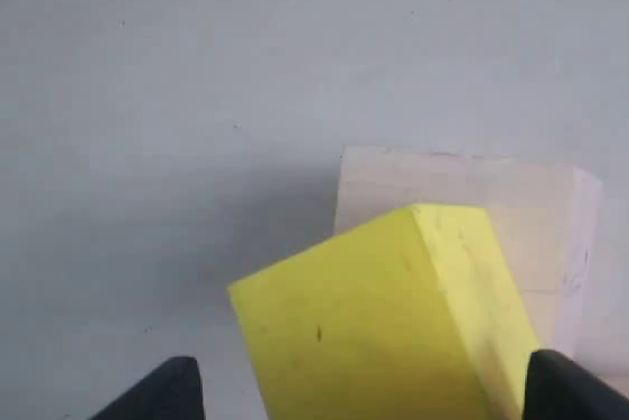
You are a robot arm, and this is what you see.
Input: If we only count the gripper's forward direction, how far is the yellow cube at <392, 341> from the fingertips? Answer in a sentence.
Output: Along the tool axis, the yellow cube at <392, 341> sits beyond the tool tip by 0.009 metres.
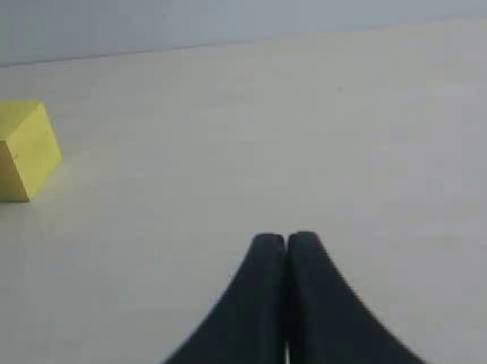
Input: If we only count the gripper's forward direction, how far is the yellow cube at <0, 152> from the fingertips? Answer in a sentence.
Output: Along the tool axis, the yellow cube at <0, 152> sits beyond the tool tip by 0.296 metres.
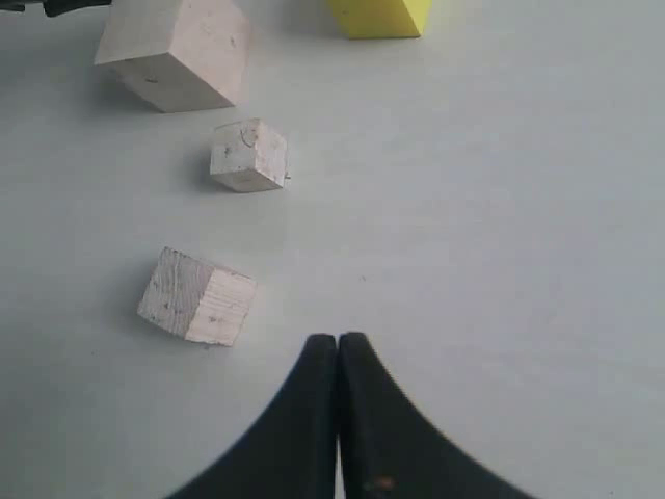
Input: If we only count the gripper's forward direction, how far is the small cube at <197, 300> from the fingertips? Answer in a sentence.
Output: Along the tool axis, the small cube at <197, 300> sits beyond the tool tip by 0.190 metres.
